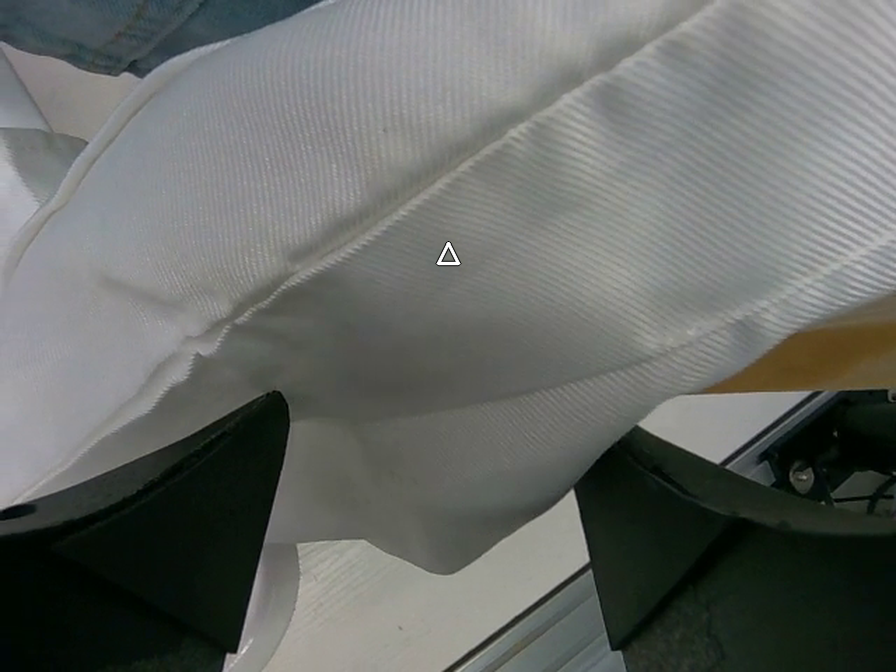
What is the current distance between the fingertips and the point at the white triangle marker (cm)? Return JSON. {"estimate_cm": 6.1}
